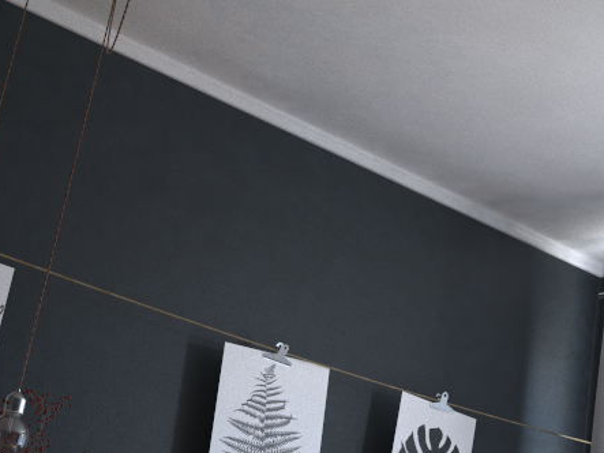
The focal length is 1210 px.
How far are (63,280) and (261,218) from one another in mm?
848

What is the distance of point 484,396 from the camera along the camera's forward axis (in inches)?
198

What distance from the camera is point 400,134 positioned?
4613 millimetres

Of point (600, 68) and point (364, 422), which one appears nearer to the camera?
point (600, 68)

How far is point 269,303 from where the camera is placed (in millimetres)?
4438

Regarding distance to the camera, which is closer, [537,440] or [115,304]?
[115,304]

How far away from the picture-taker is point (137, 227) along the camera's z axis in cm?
415

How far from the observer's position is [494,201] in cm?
509

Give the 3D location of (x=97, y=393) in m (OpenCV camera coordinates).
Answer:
(-0.67, 0.55, 3.95)

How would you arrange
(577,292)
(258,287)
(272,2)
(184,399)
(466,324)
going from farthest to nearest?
(577,292)
(466,324)
(258,287)
(184,399)
(272,2)

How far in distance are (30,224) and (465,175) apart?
1827 millimetres

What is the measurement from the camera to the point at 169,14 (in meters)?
4.02

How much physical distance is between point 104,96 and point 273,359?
3.59ft

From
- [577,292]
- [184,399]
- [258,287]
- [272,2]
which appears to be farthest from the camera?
[577,292]

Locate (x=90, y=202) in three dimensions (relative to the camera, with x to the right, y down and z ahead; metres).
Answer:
(-0.71, -0.08, 4.06)

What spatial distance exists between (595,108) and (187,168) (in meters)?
1.44

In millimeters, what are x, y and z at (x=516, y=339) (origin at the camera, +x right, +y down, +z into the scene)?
(919, 483, 5198)

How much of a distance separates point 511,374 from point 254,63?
1837 mm

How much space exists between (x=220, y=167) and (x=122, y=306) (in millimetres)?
671

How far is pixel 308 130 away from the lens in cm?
467

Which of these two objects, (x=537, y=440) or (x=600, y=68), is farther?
(x=537, y=440)

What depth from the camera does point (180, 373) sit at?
416 cm

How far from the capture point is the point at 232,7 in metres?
3.90
